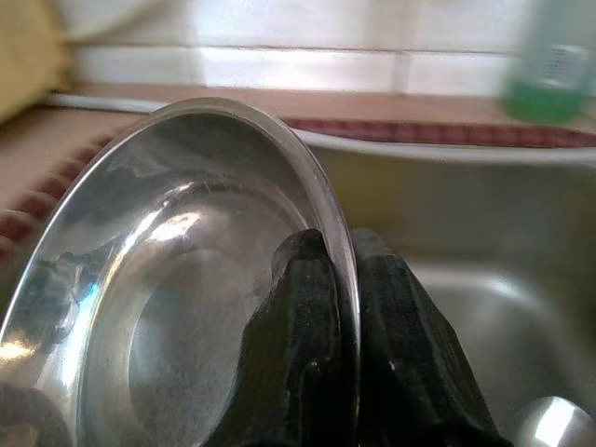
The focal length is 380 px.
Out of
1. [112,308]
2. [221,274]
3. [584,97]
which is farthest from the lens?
[584,97]

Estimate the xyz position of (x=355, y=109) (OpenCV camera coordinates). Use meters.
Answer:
(0.052, -0.094, 0.328)

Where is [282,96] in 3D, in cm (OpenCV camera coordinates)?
(-1.4, -11.1, 34.4)

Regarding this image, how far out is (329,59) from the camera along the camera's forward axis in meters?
0.333

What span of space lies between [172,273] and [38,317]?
2.87 inches

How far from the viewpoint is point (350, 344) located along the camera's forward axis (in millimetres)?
66

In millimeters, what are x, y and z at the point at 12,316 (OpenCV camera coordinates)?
(-129, 46, 165)

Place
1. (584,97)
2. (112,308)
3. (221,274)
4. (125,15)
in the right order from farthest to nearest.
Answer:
(125,15) > (584,97) > (112,308) > (221,274)

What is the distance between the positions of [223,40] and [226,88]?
42 millimetres

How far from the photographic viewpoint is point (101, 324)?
0.166m

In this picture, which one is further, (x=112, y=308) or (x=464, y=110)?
(x=464, y=110)

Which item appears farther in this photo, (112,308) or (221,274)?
(112,308)

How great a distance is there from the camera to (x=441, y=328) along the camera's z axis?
0.202 ft

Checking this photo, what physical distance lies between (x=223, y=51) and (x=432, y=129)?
7.78 inches

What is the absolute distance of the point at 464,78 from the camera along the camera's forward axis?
33.3 cm

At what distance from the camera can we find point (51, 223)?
0.173m

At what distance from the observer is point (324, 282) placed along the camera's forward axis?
2.68 inches

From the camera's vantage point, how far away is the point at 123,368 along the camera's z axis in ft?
0.492

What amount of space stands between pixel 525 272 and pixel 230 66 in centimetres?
32.8

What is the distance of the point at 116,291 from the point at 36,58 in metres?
0.225

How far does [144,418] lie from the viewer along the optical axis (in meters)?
0.134

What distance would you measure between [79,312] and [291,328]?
0.152 metres

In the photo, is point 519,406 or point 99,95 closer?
point 519,406
